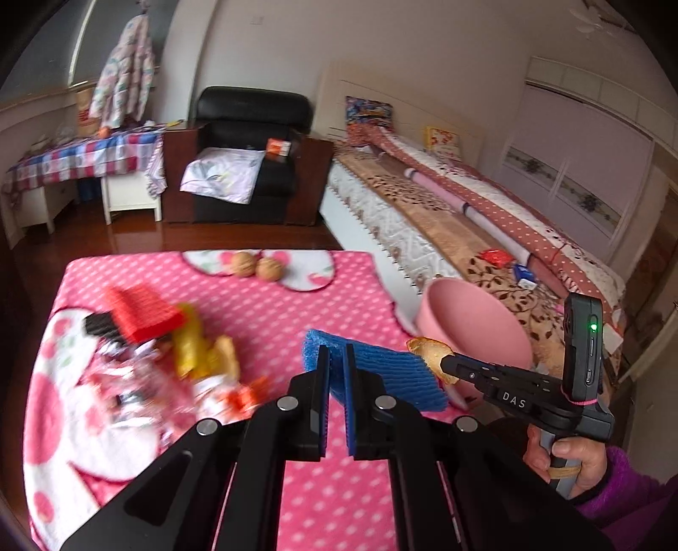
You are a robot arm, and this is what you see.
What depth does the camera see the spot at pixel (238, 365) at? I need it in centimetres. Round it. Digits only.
25
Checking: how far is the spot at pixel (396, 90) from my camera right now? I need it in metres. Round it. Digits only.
1.62
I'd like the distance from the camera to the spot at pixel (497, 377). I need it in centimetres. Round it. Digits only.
17
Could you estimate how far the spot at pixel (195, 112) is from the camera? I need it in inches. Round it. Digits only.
50
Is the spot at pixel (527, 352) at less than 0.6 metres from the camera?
yes
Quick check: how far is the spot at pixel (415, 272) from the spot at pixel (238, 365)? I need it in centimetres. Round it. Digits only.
68
